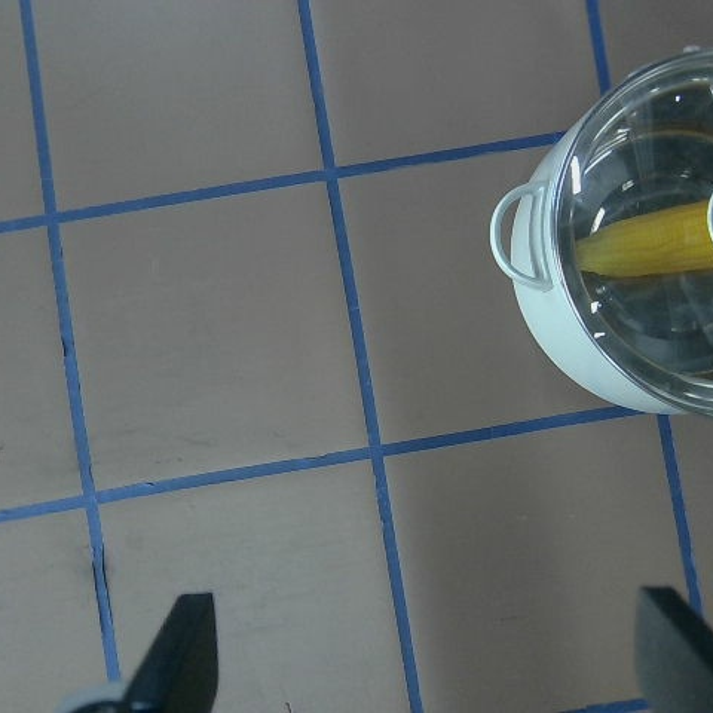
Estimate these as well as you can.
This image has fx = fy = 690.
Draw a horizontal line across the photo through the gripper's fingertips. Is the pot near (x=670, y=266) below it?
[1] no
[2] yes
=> 1
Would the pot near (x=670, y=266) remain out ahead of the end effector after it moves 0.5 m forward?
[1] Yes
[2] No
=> 2
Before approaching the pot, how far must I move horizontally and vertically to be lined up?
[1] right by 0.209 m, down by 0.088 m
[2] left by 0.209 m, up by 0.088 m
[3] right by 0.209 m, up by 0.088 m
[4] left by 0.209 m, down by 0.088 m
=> 3
